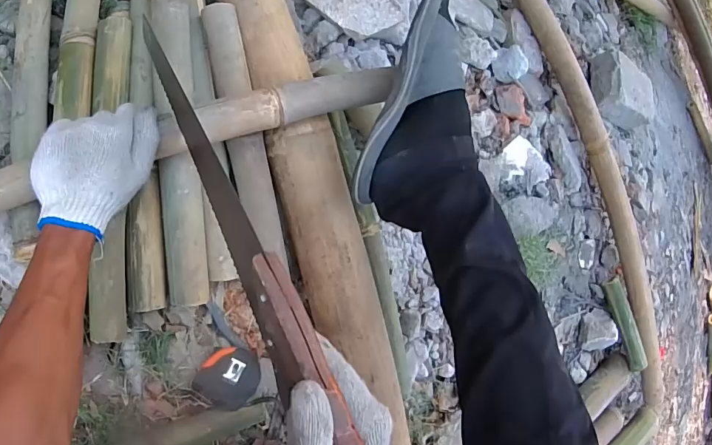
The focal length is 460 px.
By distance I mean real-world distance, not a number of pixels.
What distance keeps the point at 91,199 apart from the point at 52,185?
0.039 m

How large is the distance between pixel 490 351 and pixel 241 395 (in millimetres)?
290

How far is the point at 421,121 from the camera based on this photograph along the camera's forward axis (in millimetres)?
454

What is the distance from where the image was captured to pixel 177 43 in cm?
45.1

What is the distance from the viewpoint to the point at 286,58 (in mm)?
510

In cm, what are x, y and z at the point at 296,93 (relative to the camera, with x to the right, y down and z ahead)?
(-5.8, -13.7, 47.0)

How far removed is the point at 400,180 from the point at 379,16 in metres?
0.330

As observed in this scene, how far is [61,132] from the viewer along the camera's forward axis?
333 millimetres

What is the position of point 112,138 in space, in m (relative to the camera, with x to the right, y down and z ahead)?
(-0.209, -0.080, 0.355)

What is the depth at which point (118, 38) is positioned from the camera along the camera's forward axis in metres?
0.438

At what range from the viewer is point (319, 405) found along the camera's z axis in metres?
0.286

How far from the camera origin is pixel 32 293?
275 millimetres

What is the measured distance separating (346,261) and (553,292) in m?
0.485

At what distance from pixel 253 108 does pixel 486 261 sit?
0.902ft

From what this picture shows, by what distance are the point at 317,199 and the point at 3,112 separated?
392 millimetres

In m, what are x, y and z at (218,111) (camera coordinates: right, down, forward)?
(-0.133, -0.115, 0.436)

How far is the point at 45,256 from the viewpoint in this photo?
0.301 meters

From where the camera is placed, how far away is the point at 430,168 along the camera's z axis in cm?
45.0
